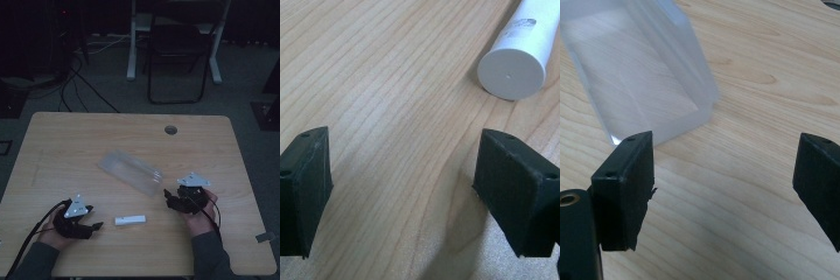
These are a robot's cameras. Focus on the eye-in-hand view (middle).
excess range of the cylinder at 521,53 relative to the spot at pixel 303,136: 3.1 cm
sensor-to-spot at pixel 524,14 distance: 13.1 cm
point-to-point distance the cylinder at 521,53–the spot at pixel 437,128: 4.4 cm
direct distance the spot at pixel 355,260–the spot at pixel 368,119: 5.8 cm
nearer of the spot at pixel 437,128 and the spot at pixel 355,260: the spot at pixel 355,260
